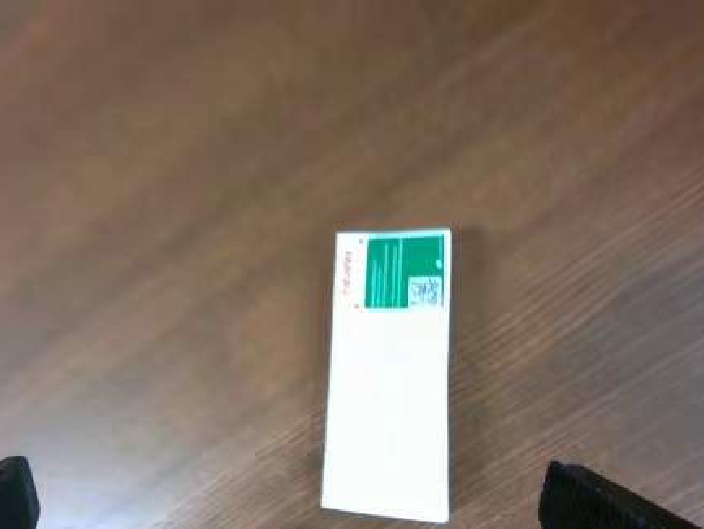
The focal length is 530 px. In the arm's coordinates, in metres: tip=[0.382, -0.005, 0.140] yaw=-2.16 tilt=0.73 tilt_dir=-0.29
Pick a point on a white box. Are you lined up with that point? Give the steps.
White box: pixel (384, 472)
Going straight down, the gripper lands at: (385, 456)
Error right in the image ≈ -0.001 m
Error up in the image ≈ -0.006 m
Image right, in the arm's axes = (cos(yaw), sin(yaw)) = (cos(-2.16), sin(-2.16)) = (-0.556, -0.831)
Image up, in the arm's axes = (-sin(yaw), cos(yaw)) = (0.831, -0.556)
Move = error right * image right + error up * image up = -0.001 * (-0.556, -0.831) + (-0.006) * (0.831, -0.556) = (-0.004, 0.004) m
Goal = tip + move = (0.382, -0.005) + (-0.004, 0.004) = (0.378, -0.001) m
Length of the move = sqrt((-0.004)^2 + 0.004^2) = 0.006 m
Lined up (within 0.02 m)? 0.006 < 0.02, so yes
